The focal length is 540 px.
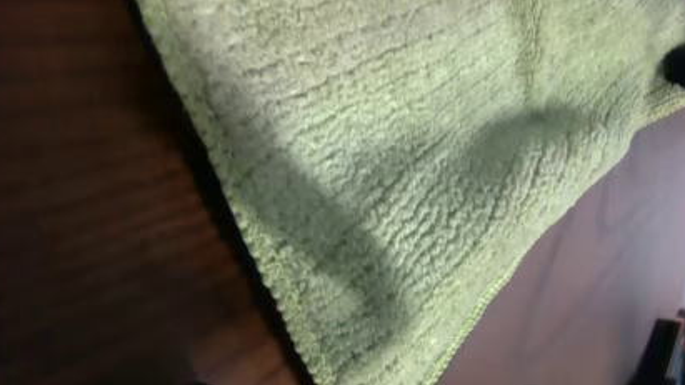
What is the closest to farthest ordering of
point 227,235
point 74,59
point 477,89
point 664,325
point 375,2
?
point 74,59
point 227,235
point 375,2
point 477,89
point 664,325

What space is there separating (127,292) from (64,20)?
0.133 feet

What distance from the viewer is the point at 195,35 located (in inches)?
3.49

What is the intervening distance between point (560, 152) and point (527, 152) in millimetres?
24

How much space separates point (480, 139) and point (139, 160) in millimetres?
108

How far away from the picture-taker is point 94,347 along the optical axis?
0.265ft

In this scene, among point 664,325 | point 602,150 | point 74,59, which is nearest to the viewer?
point 74,59

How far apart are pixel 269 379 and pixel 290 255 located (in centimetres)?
2.7

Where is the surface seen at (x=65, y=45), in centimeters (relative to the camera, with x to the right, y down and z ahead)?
(-3.9, -2.0, 7.7)

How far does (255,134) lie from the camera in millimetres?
99

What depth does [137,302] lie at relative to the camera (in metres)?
0.086

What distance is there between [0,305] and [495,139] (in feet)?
0.463

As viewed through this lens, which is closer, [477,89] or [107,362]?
[107,362]

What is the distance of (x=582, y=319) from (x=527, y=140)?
0.527ft

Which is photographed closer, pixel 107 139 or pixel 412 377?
pixel 107 139

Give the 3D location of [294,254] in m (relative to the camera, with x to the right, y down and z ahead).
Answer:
(-0.009, 0.012, 0.105)

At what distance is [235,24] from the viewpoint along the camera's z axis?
0.310 ft

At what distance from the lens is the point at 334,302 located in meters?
0.113

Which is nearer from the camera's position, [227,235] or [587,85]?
[227,235]

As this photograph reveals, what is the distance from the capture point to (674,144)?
0.552 meters

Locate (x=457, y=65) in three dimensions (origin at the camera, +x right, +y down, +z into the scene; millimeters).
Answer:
(33, -36, 155)

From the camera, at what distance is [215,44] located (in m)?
0.092

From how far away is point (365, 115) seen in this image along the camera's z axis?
0.124 metres
